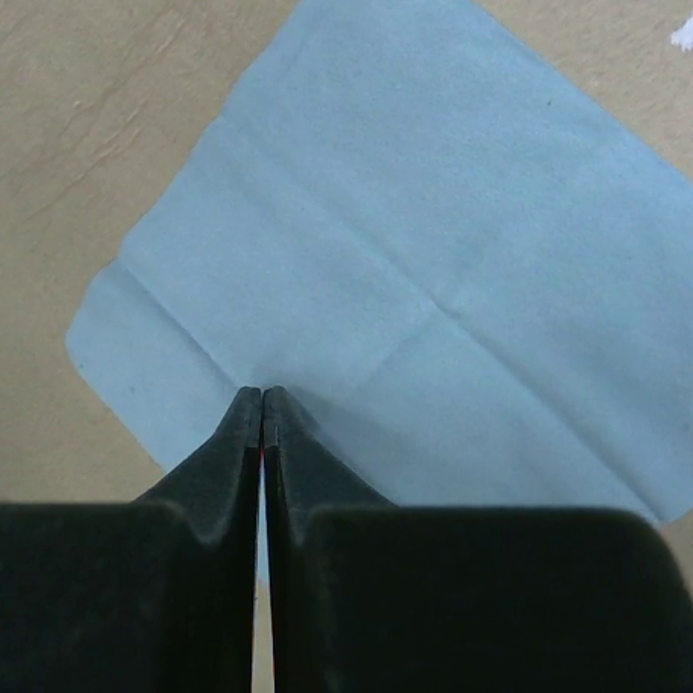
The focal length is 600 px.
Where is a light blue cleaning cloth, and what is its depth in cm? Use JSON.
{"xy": [411, 234], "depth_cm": 13.4}
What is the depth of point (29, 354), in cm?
18.0
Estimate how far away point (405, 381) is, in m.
0.141
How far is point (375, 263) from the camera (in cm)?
13.8
